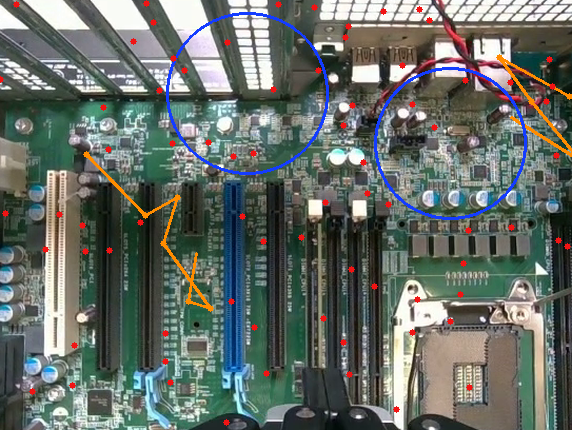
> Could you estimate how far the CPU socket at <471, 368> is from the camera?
Around 20.3 cm.
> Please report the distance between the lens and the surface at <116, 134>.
Around 21.0 cm.
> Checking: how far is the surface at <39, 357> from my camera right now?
Around 19.8 cm.
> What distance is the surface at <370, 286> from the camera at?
Around 20.5 cm.
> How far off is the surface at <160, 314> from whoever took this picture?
Around 20.3 cm.
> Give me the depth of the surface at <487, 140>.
Around 21.2 cm.
